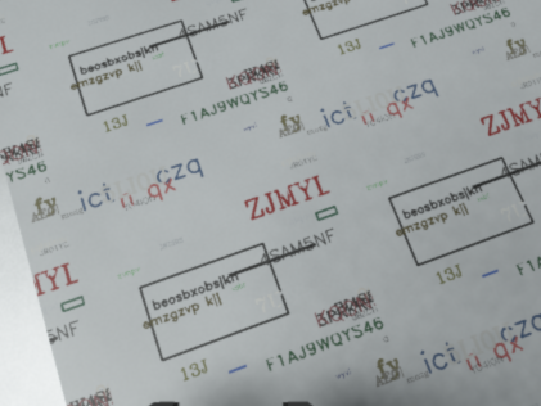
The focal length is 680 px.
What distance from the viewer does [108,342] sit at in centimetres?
18.9

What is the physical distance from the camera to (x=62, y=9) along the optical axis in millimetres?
213

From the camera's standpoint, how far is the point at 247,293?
0.192 meters

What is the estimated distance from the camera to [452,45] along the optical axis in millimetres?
211

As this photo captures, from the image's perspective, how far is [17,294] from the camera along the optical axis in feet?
0.629

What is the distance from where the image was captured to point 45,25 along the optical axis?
0.695 feet

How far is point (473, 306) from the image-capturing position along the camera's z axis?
7.54 inches

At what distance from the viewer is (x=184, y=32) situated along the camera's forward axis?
21.2cm

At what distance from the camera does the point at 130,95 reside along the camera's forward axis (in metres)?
0.206
